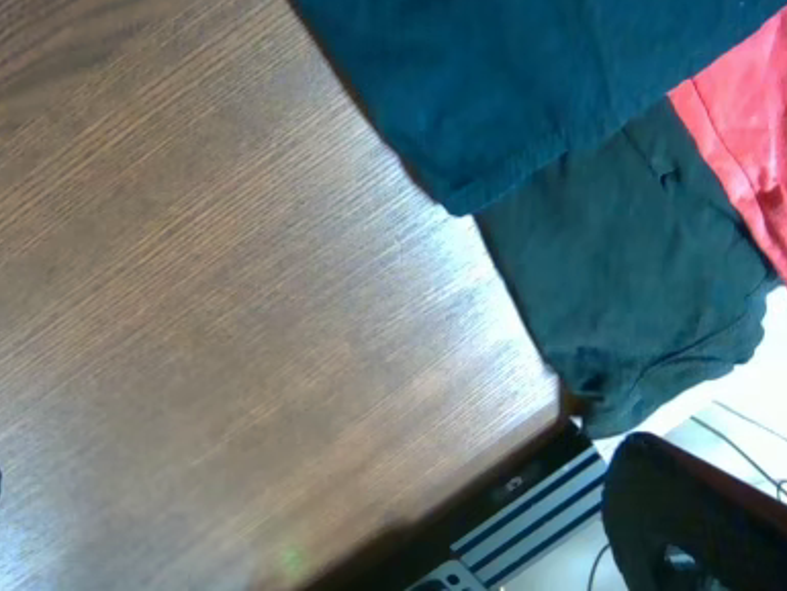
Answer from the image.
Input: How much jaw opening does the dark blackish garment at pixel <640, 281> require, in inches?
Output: 4.7 inches
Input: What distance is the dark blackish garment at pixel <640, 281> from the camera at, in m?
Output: 0.342 metres
